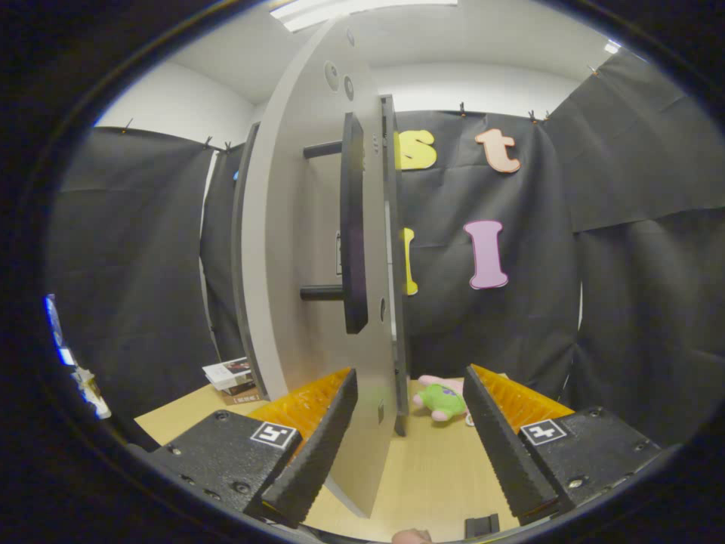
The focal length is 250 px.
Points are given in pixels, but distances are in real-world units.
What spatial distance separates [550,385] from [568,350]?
8.75 inches

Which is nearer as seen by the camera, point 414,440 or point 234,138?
point 414,440

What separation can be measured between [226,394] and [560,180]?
1596 mm

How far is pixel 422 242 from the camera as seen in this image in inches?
37.17

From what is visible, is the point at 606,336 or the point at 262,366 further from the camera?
the point at 606,336

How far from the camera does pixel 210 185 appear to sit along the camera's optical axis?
113.4 cm

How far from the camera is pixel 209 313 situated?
3.553 feet

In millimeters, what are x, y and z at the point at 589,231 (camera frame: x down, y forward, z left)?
(-195, 632, -844)

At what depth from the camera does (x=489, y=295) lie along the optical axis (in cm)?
87.3

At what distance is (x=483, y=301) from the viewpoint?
2.889 ft

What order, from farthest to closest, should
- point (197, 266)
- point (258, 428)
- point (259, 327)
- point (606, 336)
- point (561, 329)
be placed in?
point (197, 266) > point (561, 329) > point (606, 336) > point (259, 327) > point (258, 428)

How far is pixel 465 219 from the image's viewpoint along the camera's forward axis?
89.8cm

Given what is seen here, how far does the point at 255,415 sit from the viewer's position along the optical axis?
0.09 m

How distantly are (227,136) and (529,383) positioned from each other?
2.30 m

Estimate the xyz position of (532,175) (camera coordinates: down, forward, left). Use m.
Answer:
(-0.488, 0.793, -0.697)

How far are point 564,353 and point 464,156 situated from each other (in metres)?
1.09

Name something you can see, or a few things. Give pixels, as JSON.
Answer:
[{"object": "handle", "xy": [353, 227]}, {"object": "door", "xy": [305, 265]}]

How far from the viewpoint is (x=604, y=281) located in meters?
0.57
